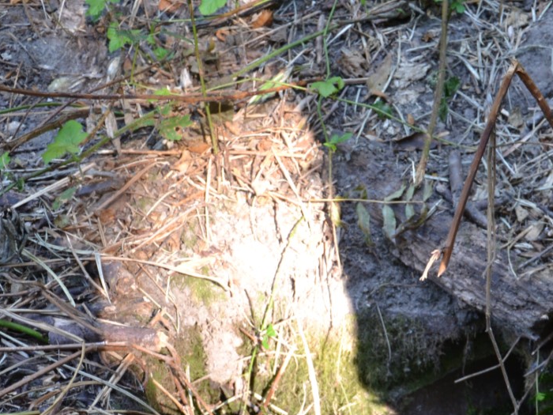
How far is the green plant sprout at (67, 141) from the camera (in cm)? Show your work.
Endpoints: (76, 120), (46, 163)
Real size ≈ 5.2 cm
Size in the image = √((76 - 46)² + (163 - 120)²) = 52 px
Focal length ≈ 1840 px
Depth = focal length · real size / size in the image = 1840 · 5.2 / 52 = 184.0 cm
